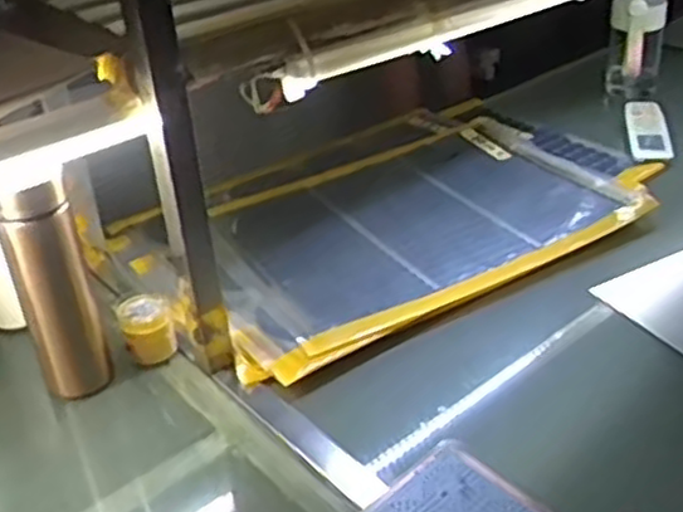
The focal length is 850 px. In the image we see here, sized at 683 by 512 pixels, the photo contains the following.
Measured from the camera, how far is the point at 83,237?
1.042 m

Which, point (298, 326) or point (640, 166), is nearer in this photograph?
point (298, 326)

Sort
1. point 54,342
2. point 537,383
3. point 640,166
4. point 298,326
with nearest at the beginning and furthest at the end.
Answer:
point 54,342, point 298,326, point 537,383, point 640,166

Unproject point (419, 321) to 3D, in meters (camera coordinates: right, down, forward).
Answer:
(0.081, 0.068, 0.887)

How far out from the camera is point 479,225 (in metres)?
1.034

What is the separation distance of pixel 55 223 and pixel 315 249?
1.173 ft

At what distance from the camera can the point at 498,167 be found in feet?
3.819

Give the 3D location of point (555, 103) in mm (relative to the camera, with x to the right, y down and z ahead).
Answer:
(347, -247, 1369)

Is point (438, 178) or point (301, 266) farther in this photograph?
point (438, 178)

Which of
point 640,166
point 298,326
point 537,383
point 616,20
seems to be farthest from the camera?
point 616,20

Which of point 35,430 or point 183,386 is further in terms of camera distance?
point 35,430

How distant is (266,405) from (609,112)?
0.808 meters

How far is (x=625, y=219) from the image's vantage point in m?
1.005

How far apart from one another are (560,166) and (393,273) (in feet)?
1.100

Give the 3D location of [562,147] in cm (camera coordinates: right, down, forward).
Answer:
(32.2, -15.7, 122.9)

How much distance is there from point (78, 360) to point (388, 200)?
18.44 inches

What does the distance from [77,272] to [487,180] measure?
1.844ft

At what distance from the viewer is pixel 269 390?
0.821 m

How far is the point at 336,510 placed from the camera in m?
0.693

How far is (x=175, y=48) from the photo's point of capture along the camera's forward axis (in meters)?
0.694

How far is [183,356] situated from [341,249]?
0.835ft

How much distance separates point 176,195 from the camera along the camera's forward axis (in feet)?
2.521

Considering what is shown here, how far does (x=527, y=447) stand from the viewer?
105.7cm
